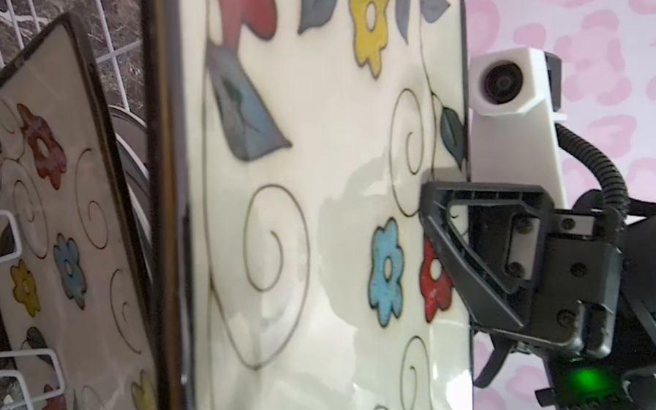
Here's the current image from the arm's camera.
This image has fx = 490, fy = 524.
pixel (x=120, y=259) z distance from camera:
18 cm.
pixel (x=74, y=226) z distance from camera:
20 cm.
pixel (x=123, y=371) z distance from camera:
21 cm.
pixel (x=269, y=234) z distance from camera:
11 cm.
